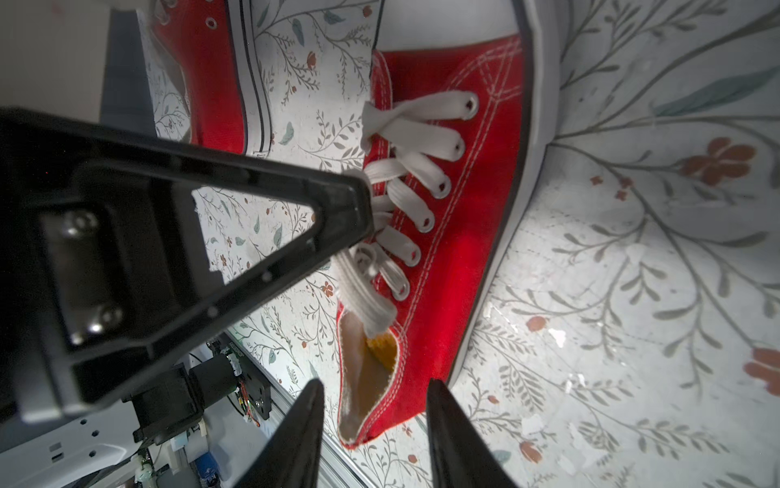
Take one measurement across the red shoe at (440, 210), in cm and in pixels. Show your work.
True size ≈ 18.0 cm
Edges: (398, 423), (473, 44)
Size in the image = sqrt((473 - 398)^2 + (423 - 44)^2) = 386 px
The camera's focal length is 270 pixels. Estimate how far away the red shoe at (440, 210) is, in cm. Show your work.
Distance = focal length * true size / size in the image = 270 * 18.0 / 386 = 12.6 cm
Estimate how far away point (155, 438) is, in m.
0.355
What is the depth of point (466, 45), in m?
0.107
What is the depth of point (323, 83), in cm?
21.8
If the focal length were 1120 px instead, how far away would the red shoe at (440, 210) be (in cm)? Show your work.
Distance = focal length * true size / size in the image = 1120 * 18.0 / 386 = 52.2 cm
